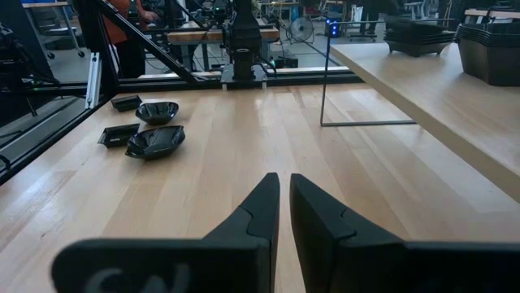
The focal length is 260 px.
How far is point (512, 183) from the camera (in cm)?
15.8
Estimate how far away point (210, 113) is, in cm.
59.6
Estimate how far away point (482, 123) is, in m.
0.220
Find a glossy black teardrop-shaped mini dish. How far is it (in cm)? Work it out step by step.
Position in the image: (154, 143)
Edge pixels: (127, 150), (185, 137)
Size in the image = √((185 - 127)² + (150 - 137)²) = 59 px
Actual size ≈ 9.3 cm
Depth = focal length · actual size / size in the image = 260 · 9.3 / 59 = 41.0 cm
